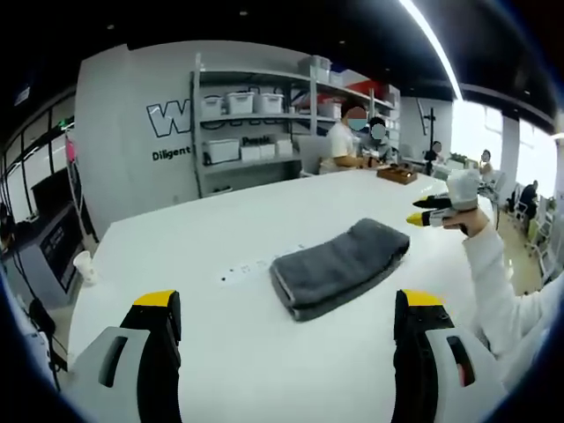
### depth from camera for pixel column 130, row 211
~187.3 cm

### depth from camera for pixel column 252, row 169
~269.5 cm

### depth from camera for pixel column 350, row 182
~108.2 cm

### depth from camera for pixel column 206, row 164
~206.0 cm

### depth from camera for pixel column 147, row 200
~200.4 cm

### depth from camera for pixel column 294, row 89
~260.7 cm

